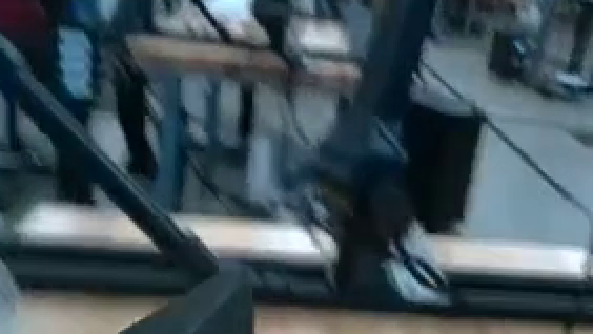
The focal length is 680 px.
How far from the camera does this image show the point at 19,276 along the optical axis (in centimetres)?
64.1

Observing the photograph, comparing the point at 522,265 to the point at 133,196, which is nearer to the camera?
the point at 133,196

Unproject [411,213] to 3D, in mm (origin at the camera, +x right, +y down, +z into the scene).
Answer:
(106, 42, 617)

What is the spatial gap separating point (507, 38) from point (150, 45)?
3.434m

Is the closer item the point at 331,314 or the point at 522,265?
the point at 331,314

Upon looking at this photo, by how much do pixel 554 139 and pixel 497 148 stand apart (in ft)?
1.486

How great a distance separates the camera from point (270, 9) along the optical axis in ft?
7.231

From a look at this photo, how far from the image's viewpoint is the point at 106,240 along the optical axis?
2.357 feet

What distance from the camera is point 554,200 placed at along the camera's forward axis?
3.400 metres

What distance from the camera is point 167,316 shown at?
0.289 ft

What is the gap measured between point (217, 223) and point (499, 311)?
0.338m

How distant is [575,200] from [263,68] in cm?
201.7

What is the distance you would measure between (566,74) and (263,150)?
2678mm

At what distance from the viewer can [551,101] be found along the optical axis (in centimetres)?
480.5

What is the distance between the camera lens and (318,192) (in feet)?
2.081

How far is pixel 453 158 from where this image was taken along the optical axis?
2776 mm

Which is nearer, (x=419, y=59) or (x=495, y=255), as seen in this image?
(x=419, y=59)

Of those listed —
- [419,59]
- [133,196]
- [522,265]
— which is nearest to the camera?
[419,59]

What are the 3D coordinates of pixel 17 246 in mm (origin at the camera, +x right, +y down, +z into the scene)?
(-264, 77, 690)

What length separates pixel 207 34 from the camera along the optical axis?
2376 mm

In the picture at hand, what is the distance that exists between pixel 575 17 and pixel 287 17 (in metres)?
3.377

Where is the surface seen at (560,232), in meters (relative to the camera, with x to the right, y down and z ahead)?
(1.216, 0.299, 3.003)

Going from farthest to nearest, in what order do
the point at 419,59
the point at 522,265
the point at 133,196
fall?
the point at 522,265 → the point at 133,196 → the point at 419,59
